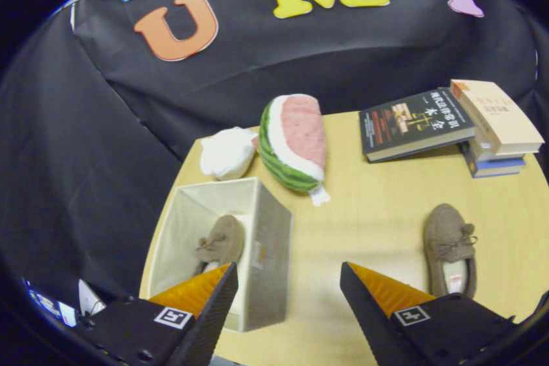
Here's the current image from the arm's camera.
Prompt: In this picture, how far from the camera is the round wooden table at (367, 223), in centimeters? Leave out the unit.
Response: 39.2

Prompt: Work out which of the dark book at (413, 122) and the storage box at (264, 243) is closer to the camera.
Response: storage box

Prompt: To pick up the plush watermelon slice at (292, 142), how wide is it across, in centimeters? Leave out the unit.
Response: 14.6

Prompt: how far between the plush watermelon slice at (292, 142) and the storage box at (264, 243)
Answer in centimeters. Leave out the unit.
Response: 23.1

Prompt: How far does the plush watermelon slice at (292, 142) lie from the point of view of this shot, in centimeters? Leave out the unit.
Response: 42.1

